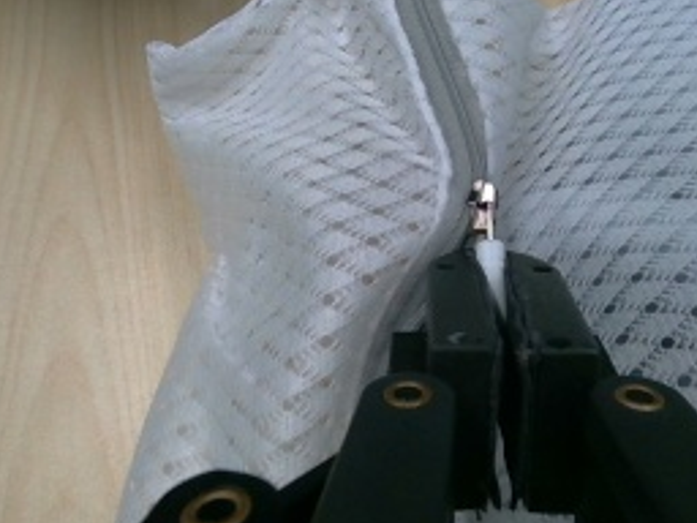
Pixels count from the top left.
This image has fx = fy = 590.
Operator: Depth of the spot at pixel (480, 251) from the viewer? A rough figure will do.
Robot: Estimated at 0.09 m.
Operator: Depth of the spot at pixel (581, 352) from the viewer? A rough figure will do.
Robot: Estimated at 0.07 m.
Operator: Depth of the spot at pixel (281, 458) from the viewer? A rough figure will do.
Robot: Estimated at 0.10 m.
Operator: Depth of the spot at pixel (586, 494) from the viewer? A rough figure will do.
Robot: Estimated at 0.07 m.
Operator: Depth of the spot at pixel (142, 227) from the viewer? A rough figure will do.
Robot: Estimated at 0.18 m.
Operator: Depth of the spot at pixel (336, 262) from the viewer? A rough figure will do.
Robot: Estimated at 0.10 m.
